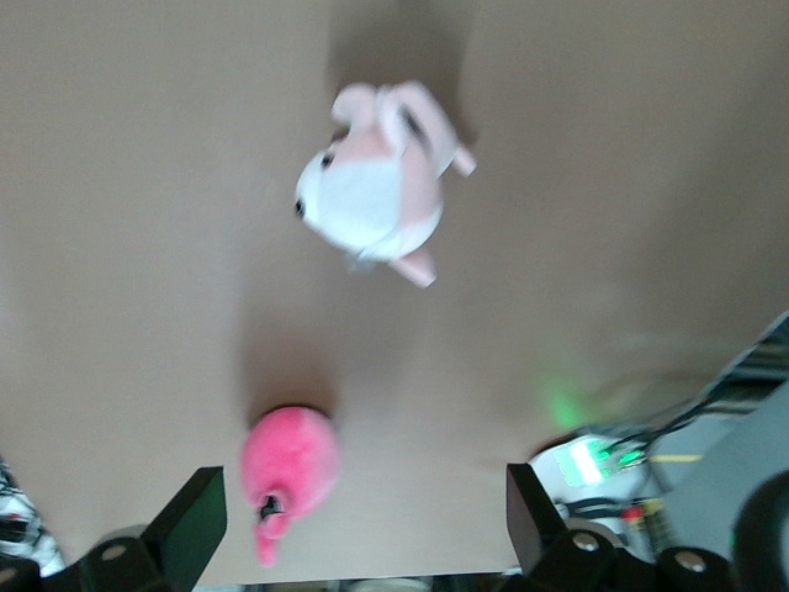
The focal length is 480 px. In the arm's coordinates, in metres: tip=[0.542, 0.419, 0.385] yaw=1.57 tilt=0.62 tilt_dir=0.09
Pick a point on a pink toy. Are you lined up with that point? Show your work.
Pink toy: at (367, 194)
Going straight down, the gripper lands at: (354, 150)
Error right in the picture ≈ 0.008 m
Error up in the picture ≈ -0.026 m
Picture right, in the arm's axes = (cos(yaw), sin(yaw)) = (cos(1.57), sin(1.57)) = (0.001, 1.000)
Picture up, in the arm's axes = (-sin(yaw), cos(yaw)) = (-1.000, 0.001)
Move = error right · picture right + error up · picture up = 0.008 · (0.001, 1.000) + (-0.026) · (-1.000, 0.001) = (0.026, 0.008) m
Goal = tip + move = (0.542, 0.419) + (0.026, 0.008) = (0.568, 0.427) m
Distance to move = √(0.026² + 0.008²) = 0.027 m
Lined up (within 0.02 m)? 0.027 ≥ 0.02, so no
